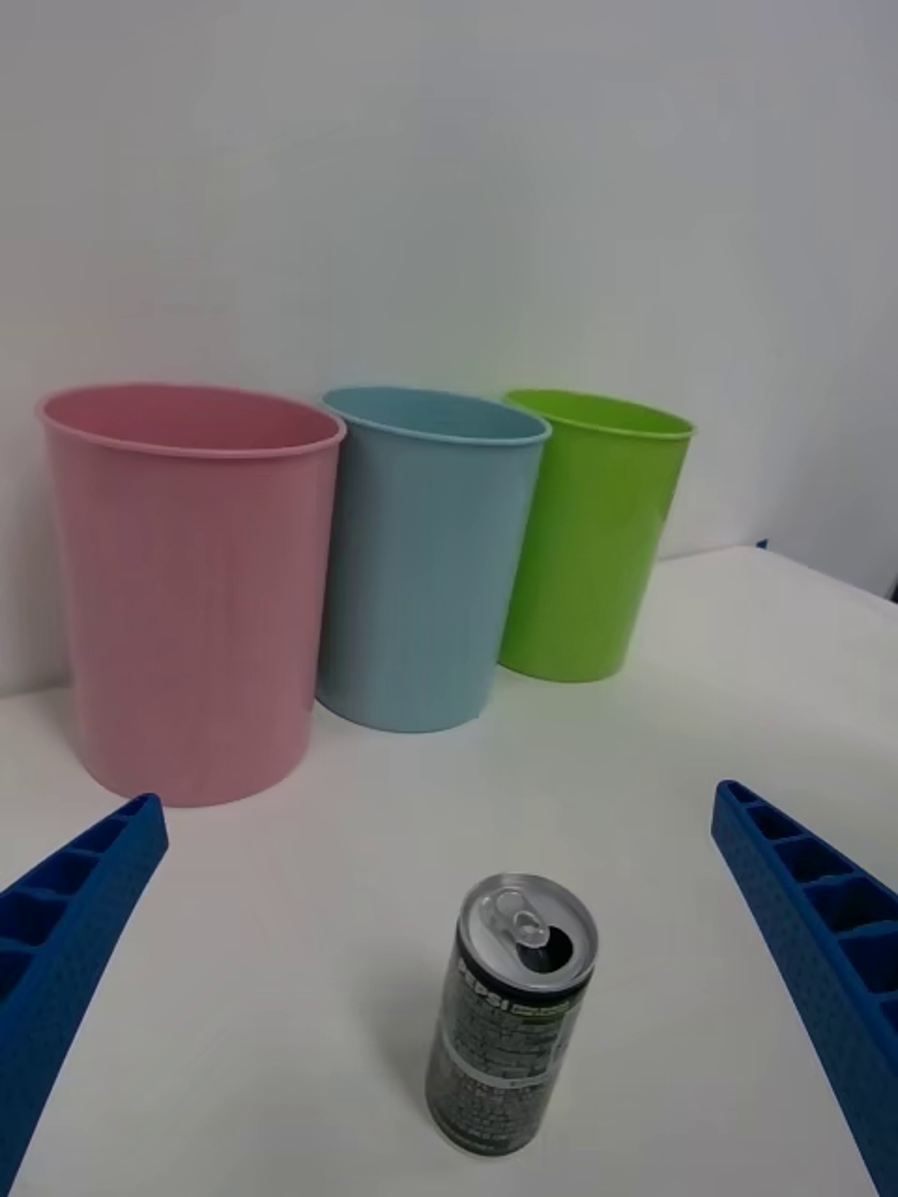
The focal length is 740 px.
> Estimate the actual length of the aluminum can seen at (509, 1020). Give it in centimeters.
Around 11.3 centimeters, longest side.
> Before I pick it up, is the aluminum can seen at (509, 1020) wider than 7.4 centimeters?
No
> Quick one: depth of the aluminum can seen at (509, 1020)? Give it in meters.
0.257 meters, roughly.
